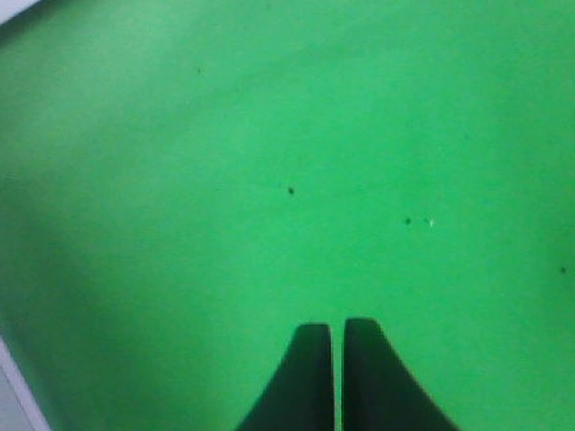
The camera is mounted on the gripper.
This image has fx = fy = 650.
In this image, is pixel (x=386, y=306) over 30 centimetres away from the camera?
no

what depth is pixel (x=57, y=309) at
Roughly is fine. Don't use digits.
thirty centimetres

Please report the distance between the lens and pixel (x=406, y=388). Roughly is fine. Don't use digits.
nine centimetres

